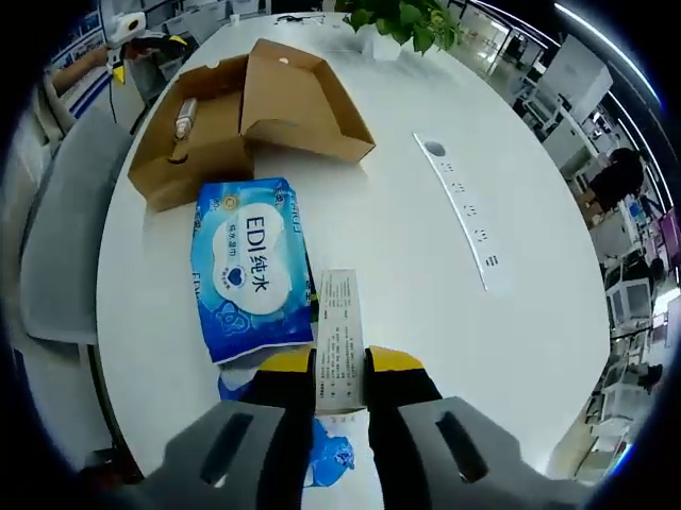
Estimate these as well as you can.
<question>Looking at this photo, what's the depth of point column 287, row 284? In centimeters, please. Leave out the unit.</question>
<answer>19.3</answer>
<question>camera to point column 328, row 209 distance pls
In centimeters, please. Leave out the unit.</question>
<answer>26.7</answer>
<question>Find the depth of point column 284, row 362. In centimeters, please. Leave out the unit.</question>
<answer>9.1</answer>
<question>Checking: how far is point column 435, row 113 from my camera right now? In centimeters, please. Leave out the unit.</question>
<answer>39.2</answer>
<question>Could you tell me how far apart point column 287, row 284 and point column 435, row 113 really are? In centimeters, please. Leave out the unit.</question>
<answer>46.2</answer>
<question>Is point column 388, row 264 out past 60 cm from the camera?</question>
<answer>No</answer>
